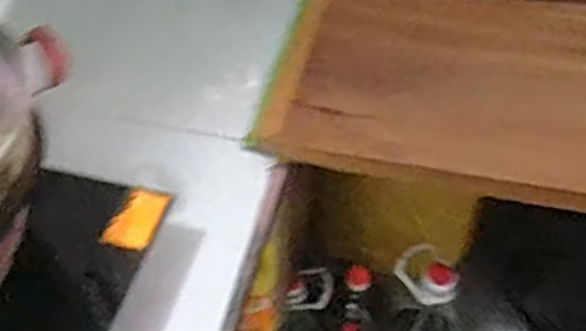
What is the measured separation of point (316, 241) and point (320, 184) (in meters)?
0.150

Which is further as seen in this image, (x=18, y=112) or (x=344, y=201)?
(x=344, y=201)

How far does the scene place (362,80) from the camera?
120.0 centimetres

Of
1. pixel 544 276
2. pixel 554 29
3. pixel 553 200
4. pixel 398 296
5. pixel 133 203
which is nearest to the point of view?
pixel 133 203

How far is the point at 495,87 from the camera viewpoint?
1.163 metres

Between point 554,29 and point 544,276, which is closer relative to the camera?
point 554,29

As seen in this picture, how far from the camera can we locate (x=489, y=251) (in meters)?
1.636

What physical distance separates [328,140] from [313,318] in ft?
1.878

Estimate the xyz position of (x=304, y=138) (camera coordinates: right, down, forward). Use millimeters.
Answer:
(14, -38, 1021)

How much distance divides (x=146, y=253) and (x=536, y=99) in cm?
65.8

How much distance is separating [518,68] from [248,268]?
22.23 inches

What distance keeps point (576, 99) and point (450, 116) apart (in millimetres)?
186

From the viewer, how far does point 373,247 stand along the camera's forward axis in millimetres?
1596

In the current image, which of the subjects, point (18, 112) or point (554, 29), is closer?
point (18, 112)

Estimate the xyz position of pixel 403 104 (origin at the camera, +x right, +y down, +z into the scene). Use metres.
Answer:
(0.168, -0.097, 1.176)

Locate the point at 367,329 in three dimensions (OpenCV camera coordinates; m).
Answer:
(0.137, 0.309, 1.463)

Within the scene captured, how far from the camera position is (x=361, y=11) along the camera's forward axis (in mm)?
1260

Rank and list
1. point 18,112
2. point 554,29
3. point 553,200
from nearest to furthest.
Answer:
point 18,112
point 553,200
point 554,29

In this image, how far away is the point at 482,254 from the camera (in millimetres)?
1657

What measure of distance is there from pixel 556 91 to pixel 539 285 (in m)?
0.601

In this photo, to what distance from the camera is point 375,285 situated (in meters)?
1.429

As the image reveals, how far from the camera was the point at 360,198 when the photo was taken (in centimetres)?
152.6

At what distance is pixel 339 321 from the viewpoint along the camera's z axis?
147.3 centimetres
